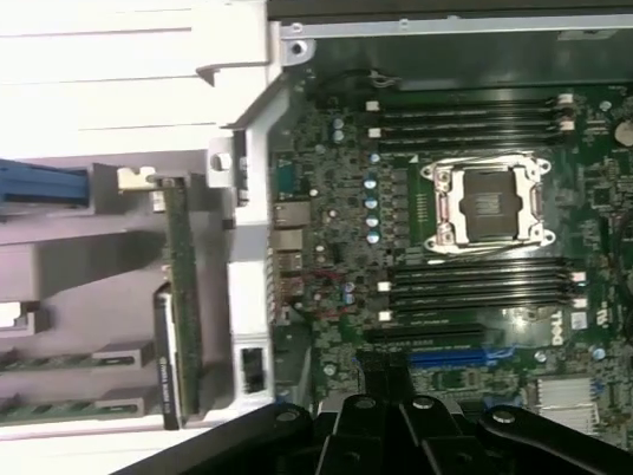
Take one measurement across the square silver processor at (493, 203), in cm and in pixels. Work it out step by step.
Physical size ≈ 8.2 cm
Opposite edges: (436, 207), (540, 200)
Size in the image = √((540 − 436)² + (207 − 200)²) = 104 px
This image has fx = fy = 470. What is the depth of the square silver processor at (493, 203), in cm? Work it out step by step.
Depth = focal length × physical size / size in the image = 470 × 8.2 / 104 = 37.1 cm
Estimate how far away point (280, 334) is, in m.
0.33
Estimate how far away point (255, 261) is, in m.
0.21
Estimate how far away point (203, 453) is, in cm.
8.5
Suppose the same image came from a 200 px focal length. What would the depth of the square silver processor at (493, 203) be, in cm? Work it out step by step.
Depth = focal length × physical size / size in the image = 200 × 8.2 / 104 = 15.8 cm
